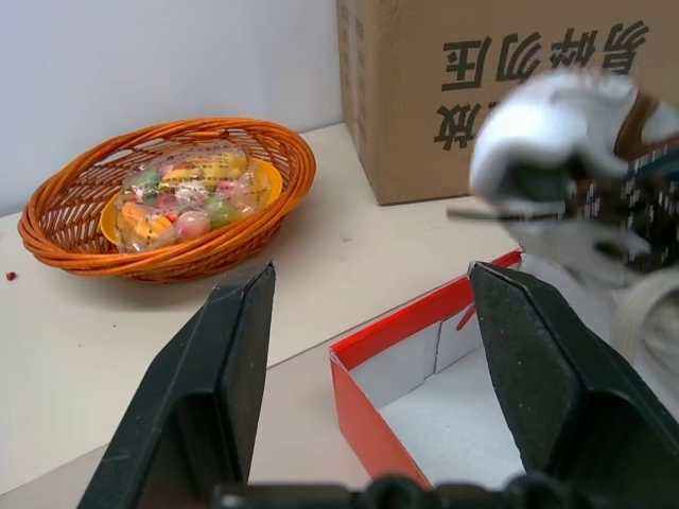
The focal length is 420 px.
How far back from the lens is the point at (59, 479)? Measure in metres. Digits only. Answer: 0.254
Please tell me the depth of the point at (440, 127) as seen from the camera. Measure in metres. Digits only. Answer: 0.426
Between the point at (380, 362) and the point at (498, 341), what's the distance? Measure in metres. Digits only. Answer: 0.168
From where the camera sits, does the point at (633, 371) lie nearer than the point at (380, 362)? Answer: yes
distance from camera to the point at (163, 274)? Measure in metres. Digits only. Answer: 0.366
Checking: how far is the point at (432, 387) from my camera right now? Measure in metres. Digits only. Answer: 0.294
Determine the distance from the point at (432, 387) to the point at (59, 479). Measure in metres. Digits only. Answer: 0.245
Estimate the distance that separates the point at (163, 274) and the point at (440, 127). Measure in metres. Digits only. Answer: 0.302
